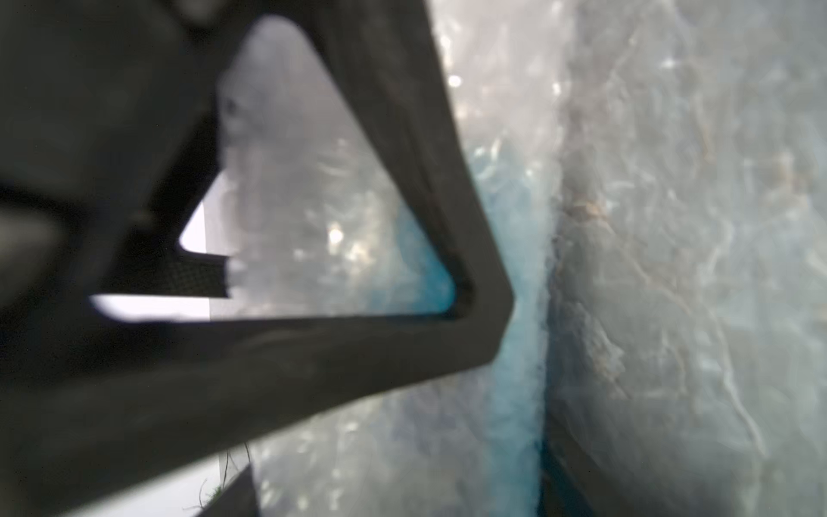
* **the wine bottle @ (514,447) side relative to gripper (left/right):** right
